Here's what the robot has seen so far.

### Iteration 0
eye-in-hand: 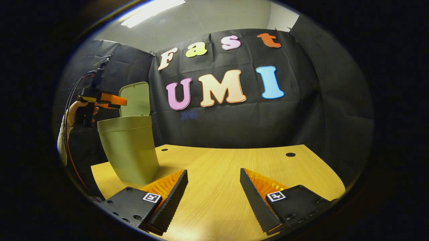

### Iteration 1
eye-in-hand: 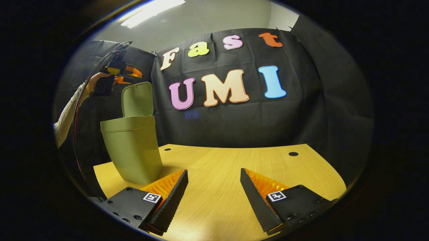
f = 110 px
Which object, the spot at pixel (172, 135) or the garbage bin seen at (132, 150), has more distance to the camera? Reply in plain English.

The spot at pixel (172, 135), I'd say.

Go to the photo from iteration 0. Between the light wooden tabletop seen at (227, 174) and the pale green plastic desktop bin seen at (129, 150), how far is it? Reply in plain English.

Best guess: 37.0 centimeters.

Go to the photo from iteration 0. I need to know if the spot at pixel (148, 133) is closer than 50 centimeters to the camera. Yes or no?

yes

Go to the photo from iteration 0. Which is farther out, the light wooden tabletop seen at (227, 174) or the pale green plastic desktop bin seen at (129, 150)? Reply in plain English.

It's the light wooden tabletop.

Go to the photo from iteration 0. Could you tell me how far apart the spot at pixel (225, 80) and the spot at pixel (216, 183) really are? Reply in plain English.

Looks like 79.8 centimeters.

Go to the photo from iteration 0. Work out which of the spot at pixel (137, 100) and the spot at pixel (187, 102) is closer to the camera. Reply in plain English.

It looks like the spot at pixel (137, 100) is nearer.

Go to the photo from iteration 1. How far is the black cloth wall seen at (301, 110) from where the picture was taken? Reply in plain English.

Approximately 59.3 centimeters.

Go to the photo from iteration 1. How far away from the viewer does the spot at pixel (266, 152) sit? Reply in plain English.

56.5 centimeters or so.

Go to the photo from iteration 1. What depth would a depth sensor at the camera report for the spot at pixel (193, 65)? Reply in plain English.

Depth: 87.8 centimeters.

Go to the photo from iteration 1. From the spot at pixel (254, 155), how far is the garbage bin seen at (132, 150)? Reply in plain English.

Approximately 56.5 centimeters.

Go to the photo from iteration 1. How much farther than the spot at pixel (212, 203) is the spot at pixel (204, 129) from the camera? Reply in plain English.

The gap is 66.3 centimeters.

